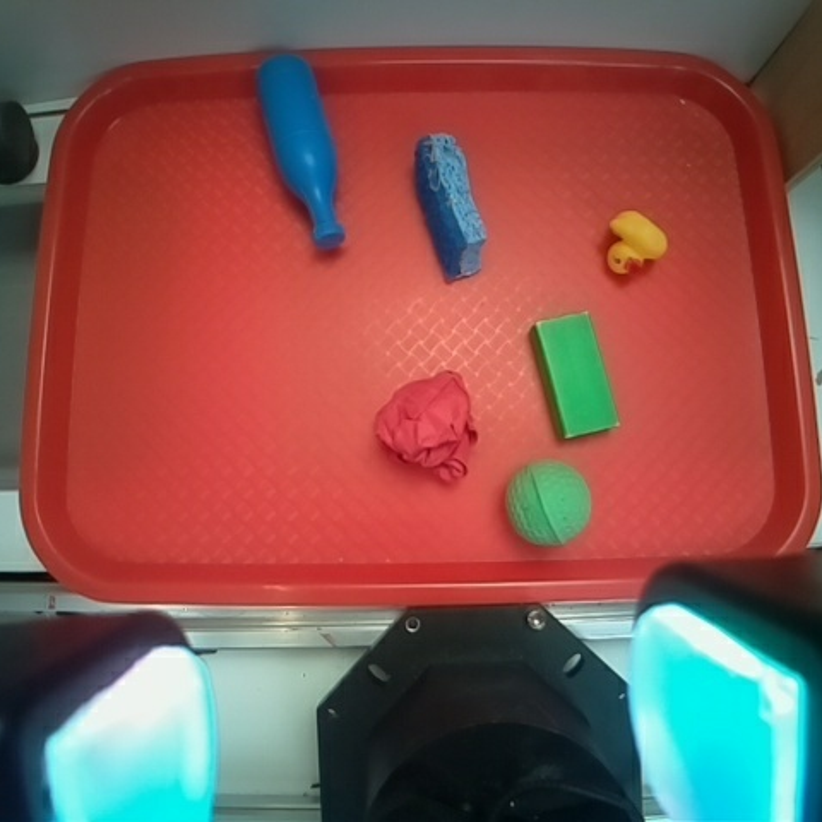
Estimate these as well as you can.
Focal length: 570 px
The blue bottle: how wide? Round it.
approx. 3 cm
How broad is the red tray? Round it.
approx. 41 cm
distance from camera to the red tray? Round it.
approx. 29 cm
